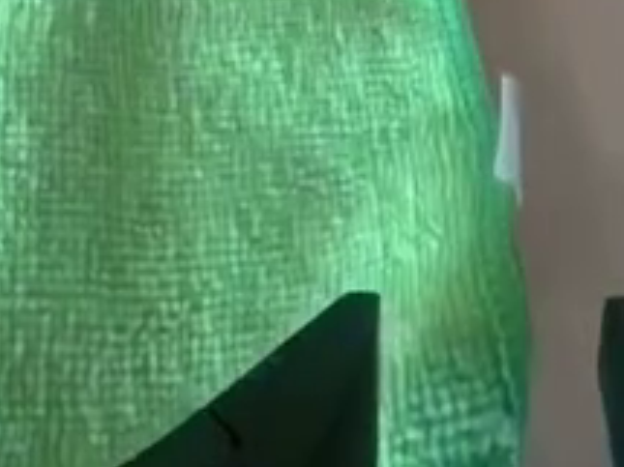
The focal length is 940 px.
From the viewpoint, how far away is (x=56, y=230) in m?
0.137

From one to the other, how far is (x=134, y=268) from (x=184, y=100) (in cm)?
2.9

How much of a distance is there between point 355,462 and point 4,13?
3.95 inches

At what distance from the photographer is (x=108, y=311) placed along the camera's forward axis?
0.133 metres

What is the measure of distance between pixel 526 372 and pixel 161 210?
0.188 ft

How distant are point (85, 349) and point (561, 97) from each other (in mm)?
85

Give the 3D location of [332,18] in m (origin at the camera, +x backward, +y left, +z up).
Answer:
(-0.155, -0.004, 0.036)

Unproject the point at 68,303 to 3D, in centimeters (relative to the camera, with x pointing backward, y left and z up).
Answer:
(-13.3, 3.3, -0.9)

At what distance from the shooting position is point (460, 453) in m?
0.122

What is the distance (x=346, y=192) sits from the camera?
0.466 feet

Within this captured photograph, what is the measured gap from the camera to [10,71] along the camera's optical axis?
146 mm

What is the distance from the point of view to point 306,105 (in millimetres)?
148

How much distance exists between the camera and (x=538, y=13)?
162 millimetres

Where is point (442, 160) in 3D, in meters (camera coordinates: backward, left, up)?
(-0.143, -0.020, 0.011)

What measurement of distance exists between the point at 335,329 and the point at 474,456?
39 mm

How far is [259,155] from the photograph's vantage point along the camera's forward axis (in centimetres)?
14.5

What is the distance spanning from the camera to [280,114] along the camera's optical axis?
14.8 cm
